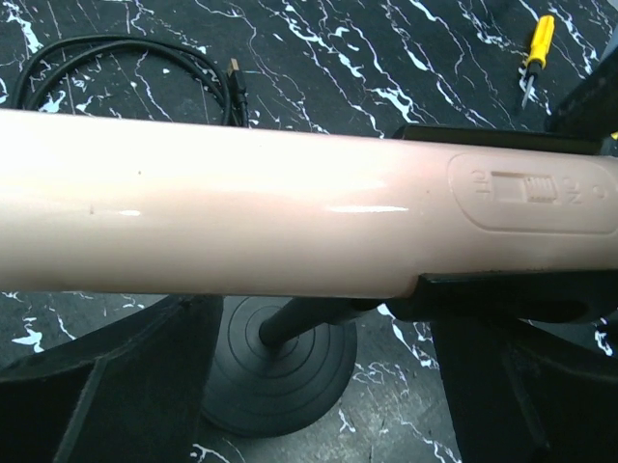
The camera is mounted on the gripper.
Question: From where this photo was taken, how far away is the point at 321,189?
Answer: about 0.073 m

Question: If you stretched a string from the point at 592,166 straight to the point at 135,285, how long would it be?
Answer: about 0.092 m

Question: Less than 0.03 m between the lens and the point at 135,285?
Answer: no

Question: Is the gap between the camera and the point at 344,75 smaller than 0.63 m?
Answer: yes

